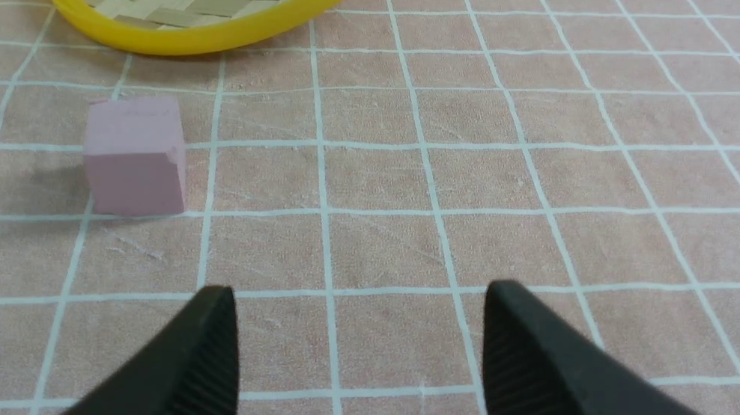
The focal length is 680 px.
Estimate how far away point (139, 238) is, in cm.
26.9
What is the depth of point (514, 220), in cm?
28.5
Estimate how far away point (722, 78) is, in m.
0.370
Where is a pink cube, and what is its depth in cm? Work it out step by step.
Position in the image: (135, 154)
Opposite edges: (132, 99), (137, 215)
Size in the image = sqrt((137 - 132)**2 + (215 - 99)**2) = 116 px
True size ~ 4.7 cm
Depth = focal length * true size / size in the image = 680 * 4.7 / 116 = 27.6 cm
